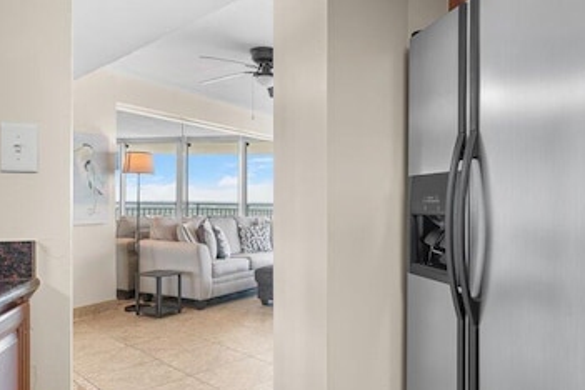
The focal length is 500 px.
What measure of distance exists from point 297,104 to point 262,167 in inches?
243

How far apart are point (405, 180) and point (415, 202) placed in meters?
0.16

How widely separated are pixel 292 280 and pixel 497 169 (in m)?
1.14

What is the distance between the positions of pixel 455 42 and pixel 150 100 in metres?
4.78

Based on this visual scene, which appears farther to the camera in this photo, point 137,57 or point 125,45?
point 137,57

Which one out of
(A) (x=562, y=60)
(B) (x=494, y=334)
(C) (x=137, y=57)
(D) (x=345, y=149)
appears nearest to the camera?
(A) (x=562, y=60)

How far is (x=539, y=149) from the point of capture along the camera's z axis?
4.30ft

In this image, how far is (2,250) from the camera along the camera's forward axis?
5.05 ft

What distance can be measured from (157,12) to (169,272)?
3.09m

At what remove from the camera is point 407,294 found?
2102 mm

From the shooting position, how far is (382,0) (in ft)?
6.91

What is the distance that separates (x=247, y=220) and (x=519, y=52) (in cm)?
581

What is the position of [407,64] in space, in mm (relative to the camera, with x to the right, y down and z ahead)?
(506, -572, 2138)

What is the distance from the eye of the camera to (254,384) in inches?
132

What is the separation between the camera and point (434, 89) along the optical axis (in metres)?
1.86

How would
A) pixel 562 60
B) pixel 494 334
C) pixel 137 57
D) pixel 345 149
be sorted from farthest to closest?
pixel 137 57, pixel 345 149, pixel 494 334, pixel 562 60

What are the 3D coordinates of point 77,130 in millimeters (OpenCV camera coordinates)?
(-2089, -637, 5155)

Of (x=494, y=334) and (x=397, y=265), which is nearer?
(x=494, y=334)

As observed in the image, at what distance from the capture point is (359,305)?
2.06 meters

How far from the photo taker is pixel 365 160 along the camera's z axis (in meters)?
2.06

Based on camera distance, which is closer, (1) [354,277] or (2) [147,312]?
(1) [354,277]

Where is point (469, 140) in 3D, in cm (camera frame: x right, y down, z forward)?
(58, -18, 158)

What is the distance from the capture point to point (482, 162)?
60.5 inches
